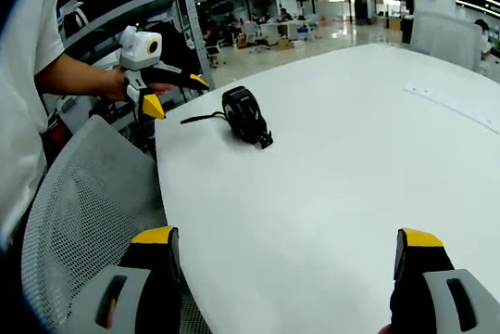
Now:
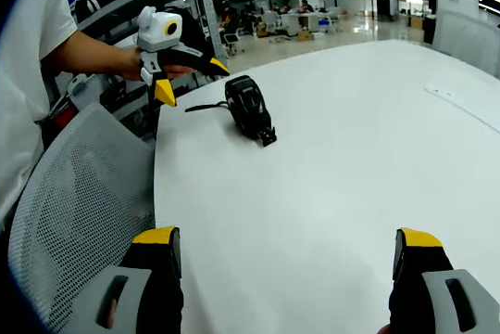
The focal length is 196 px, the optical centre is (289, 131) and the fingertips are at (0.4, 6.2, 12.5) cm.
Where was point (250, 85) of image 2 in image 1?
[246, 95]
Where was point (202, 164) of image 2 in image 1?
[202, 170]
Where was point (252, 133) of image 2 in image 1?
[250, 138]
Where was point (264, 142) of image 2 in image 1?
[262, 145]
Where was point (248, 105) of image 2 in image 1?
[246, 113]
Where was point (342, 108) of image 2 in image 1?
[330, 110]
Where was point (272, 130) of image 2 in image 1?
[269, 134]
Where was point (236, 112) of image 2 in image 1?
[235, 120]
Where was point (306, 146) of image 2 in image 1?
[300, 146]
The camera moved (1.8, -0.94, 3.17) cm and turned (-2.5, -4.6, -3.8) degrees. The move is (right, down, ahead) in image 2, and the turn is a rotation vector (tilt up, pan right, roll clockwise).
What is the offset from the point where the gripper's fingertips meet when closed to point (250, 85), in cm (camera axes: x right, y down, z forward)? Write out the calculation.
Match in image 1: (246, 95)
Lens distortion: small
Corrected for the turn = (246, 95) rotated by (2.5, 4.6, 3.8) degrees = (265, 84)
Disparity in x = 265 - 250 = 15 px
Pixels from centre = 265 - 289 = -24 px
Depth = (focal length * move right - pixels from centre * move ahead) / disparity = (196 * 1.8 - (-24) * 3.17) / 15 = (352.8 - (-76.08)) / 15 = 428.88 / 15 = 28.6 cm
Right of the camera = (x - centre x) * depth / focal length = (250 - 289) * 28.6 / 196 = -5.7 cm
Down from the camera = (y - centre y) * depth / focal length = (85 - 131) * 28.6 / 196 = -6.7 cm
From the fingertips = (right, down, depth) - fingertips = (-5.7, -6.7, 28.6) - (0.4, 6.2, 12.5) = (-6.1, -12.9, 16.1) cm
Would the fingertips close on that exact spot? no
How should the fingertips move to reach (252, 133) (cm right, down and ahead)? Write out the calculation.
Match in image 1: (250, 138)
Lens distortion: small
Corrected for the turn = (250, 138) rotated by (2.5, 4.6, 3.8) degrees = (266, 127)
Disparity in x = 266 - 252 = 14 px
Pixels from centre = 266 - 289 = -23 px
Depth = (focal length * move right - pixels from centre * move ahead) / disparity = (196 * 1.8 - (-23) * 3.17) / 14 = (352.8 - (-72.91)) / 14 = 425.71 / 14 = 30.4 cm
Right of the camera = (x - centre x) * depth / focal length = (252 - 289) * 30.4 / 196 = -5.7 cm
Down from the camera = (y - centre y) * depth / focal length = (133 - 131) * 30.4 / 196 = 0.3 cm
From the fingertips = (right, down, depth) - fingertips = (-5.7, 0.3, 30.4) - (0.4, 6.2, 12.5) = (-6.1, -5.9, 17.9) cm
Would the fingertips close on that exact spot? no
